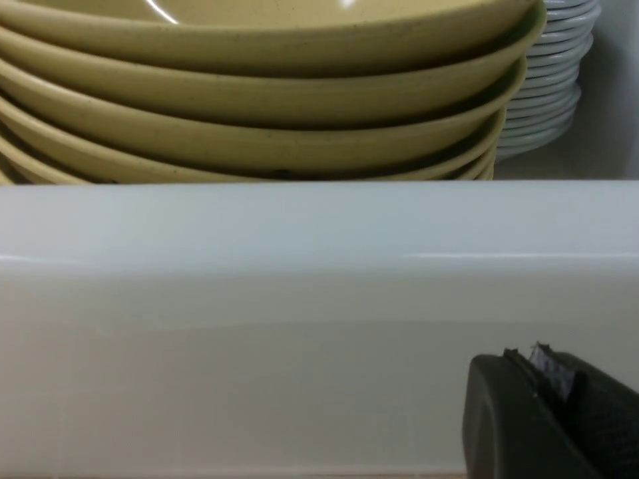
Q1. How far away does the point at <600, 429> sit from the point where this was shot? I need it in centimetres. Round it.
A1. 9 centimetres.

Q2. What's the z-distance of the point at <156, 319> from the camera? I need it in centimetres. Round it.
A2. 14 centimetres.

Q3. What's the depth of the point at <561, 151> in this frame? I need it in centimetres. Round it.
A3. 43 centimetres.

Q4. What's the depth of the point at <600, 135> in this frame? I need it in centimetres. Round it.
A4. 39 centimetres.

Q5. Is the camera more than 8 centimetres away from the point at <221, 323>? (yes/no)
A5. Yes.

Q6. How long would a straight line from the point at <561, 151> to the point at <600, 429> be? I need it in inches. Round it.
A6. 15 inches.

